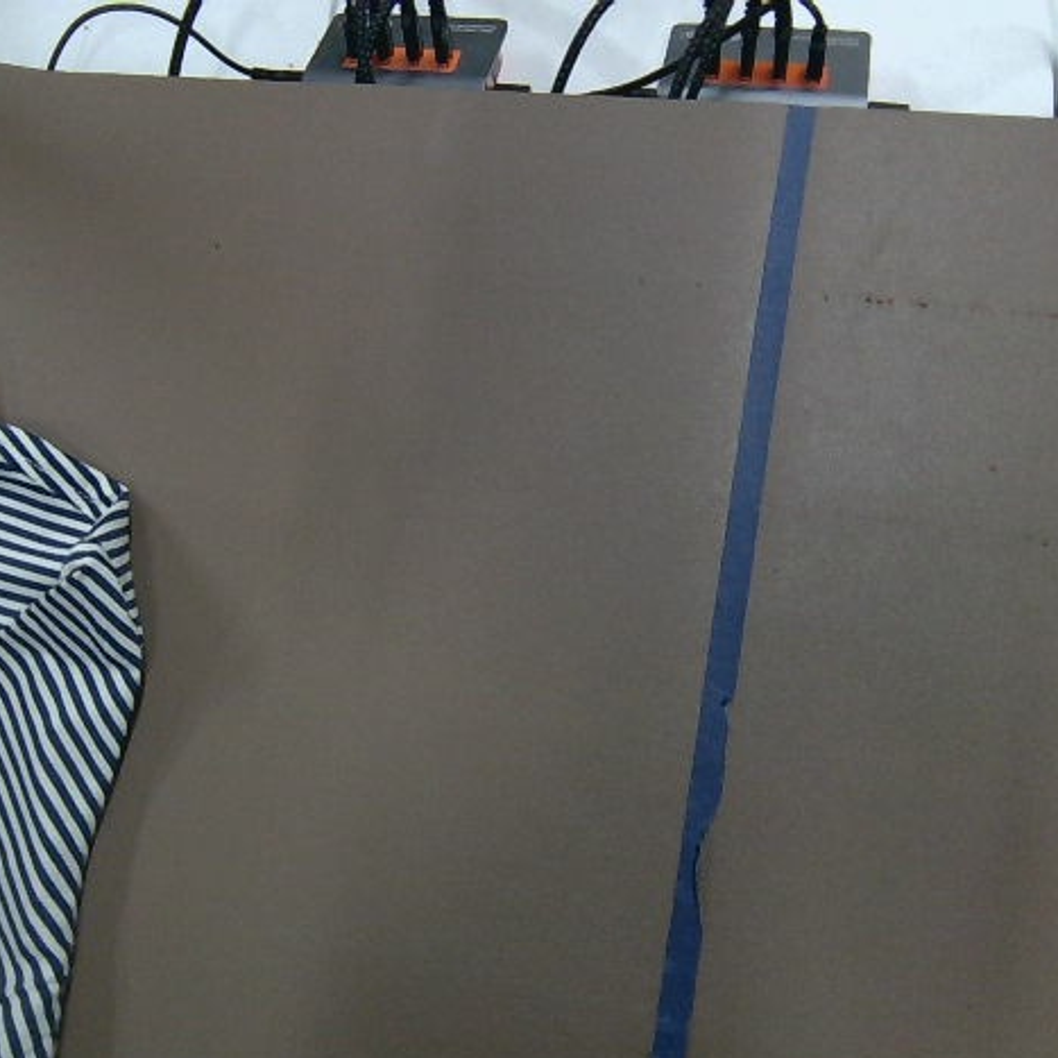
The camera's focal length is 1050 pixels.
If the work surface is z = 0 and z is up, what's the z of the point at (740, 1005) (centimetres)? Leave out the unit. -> 0.0
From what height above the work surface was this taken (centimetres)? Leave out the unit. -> 34.6
